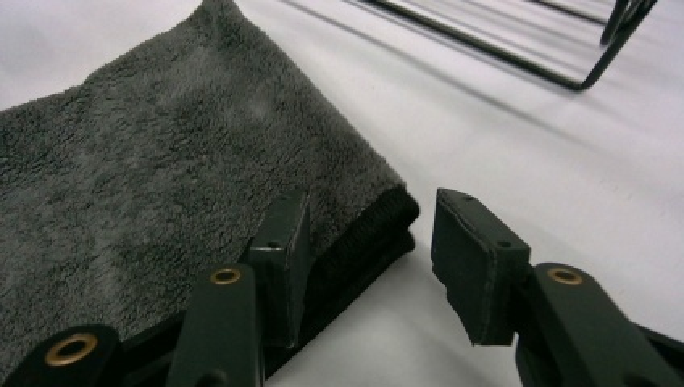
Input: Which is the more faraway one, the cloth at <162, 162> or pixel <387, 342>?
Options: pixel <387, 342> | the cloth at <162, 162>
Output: the cloth at <162, 162>
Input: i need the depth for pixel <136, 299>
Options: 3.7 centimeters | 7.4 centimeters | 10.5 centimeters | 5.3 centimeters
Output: 10.5 centimeters
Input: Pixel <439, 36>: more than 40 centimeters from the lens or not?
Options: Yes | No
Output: No
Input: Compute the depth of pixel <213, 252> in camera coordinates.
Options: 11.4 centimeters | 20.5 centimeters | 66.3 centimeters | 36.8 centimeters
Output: 11.4 centimeters
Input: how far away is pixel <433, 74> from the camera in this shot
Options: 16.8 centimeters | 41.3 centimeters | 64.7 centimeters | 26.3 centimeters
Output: 16.8 centimeters
